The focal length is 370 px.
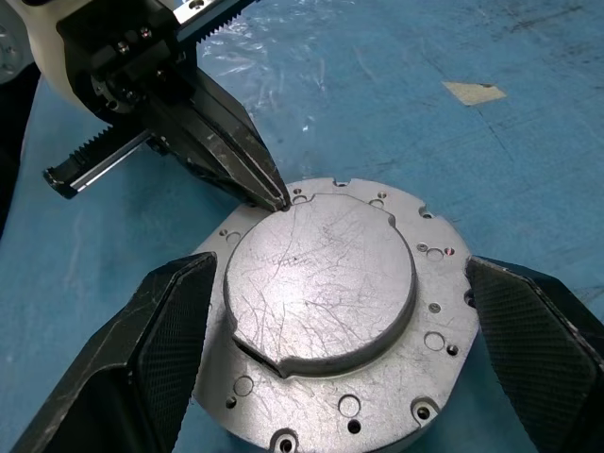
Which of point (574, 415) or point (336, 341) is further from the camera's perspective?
point (336, 341)

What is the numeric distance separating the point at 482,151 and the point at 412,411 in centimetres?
14.4

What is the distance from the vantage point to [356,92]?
0.231 m

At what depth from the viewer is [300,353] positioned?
0.291ft

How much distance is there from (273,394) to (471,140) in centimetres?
16.6

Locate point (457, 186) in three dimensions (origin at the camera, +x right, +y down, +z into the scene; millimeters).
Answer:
(76, -20, 176)

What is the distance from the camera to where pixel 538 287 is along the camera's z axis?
0.241ft

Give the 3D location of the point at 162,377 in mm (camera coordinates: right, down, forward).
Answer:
(-25, 27, 67)

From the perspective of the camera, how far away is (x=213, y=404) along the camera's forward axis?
0.298 feet

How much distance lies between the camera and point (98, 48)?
125mm

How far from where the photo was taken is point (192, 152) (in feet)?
0.457

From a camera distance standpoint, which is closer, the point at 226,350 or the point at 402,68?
the point at 226,350

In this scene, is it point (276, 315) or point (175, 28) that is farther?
point (175, 28)

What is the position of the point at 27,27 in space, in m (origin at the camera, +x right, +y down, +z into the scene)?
(-0.101, -0.075, 0.137)

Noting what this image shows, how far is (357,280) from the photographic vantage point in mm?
100

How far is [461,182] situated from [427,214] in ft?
0.237

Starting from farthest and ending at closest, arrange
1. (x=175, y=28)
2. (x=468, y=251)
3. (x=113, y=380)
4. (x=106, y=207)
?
(x=106, y=207) → (x=175, y=28) → (x=468, y=251) → (x=113, y=380)

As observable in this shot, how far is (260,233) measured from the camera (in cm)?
11.6

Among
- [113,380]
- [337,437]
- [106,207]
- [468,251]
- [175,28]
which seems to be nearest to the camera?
[113,380]

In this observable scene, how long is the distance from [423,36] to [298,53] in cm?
8.8

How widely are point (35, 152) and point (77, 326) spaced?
14.8 cm

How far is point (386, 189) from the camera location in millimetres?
124

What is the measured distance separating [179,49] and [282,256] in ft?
0.304
